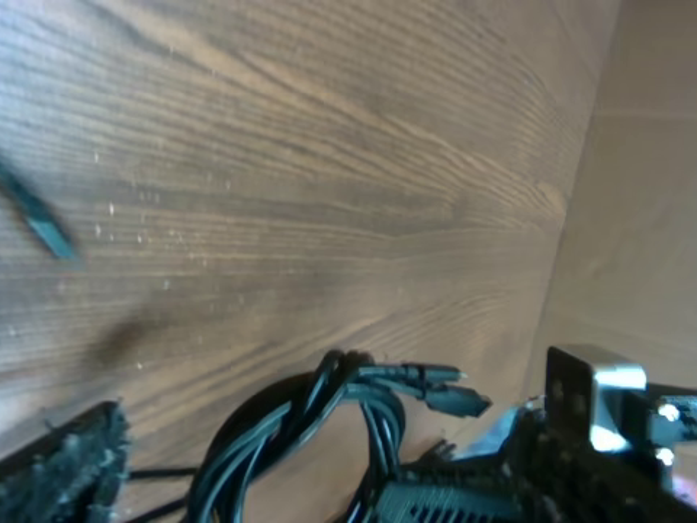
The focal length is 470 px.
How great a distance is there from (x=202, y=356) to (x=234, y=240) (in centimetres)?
6.8

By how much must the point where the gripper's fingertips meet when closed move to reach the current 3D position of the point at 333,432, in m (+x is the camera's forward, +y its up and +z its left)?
(0.306, -0.111, 0.008)

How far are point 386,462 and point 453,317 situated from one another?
0.375m

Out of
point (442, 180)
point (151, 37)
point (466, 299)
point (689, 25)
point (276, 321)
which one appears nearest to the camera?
point (151, 37)

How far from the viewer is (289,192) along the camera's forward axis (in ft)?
0.942

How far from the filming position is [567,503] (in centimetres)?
8.0

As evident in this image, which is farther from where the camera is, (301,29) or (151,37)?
(301,29)

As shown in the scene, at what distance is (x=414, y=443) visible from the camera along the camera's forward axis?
0.567m

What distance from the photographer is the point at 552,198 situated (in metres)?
0.811

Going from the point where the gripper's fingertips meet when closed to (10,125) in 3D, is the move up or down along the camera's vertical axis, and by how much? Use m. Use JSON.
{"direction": "up", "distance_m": 0.082}

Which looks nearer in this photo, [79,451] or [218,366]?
[79,451]

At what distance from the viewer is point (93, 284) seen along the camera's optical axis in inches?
7.87

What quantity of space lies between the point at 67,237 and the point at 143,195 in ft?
0.122

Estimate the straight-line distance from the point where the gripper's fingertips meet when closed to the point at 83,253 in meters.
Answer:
0.149

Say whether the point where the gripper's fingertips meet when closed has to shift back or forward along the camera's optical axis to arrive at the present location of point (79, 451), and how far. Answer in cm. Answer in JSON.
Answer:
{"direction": "back", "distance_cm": 2.1}

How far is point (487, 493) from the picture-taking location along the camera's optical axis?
20.9cm

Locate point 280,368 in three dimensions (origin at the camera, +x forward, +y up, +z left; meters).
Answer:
(0.322, -0.073, 0.047)

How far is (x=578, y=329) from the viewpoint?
936mm

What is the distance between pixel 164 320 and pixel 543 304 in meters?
0.877

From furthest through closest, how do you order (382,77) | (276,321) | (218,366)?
(382,77)
(276,321)
(218,366)

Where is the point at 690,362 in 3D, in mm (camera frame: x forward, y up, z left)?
(840, -175, -591)

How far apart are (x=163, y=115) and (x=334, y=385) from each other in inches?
5.52

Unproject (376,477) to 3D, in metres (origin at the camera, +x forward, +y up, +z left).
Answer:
(0.210, -0.096, -0.012)

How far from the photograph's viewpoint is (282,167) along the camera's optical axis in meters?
0.277

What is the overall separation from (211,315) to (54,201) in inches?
4.12

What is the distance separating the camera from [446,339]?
564mm

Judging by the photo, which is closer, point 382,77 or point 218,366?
point 218,366
